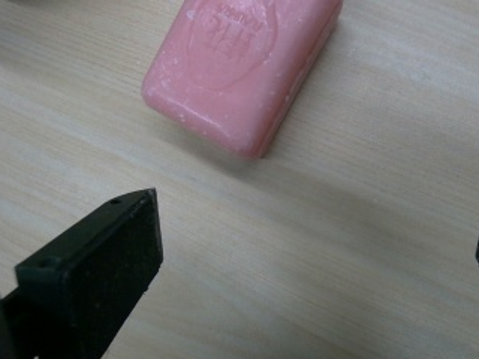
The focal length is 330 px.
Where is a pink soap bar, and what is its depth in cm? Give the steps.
Location: (241, 47)
Edge pixels: (175, 18), (300, 83)
Apparent size = sqrt((300 - 175)**2 + (83 - 18)**2) = 141 px
Actual size ~ 5.3 cm
Depth = focal length * actual size / apparent size = 330 * 5.3 / 141 = 12.4 cm
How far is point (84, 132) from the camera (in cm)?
15.9
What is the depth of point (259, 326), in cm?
14.6
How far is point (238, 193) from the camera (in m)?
0.148
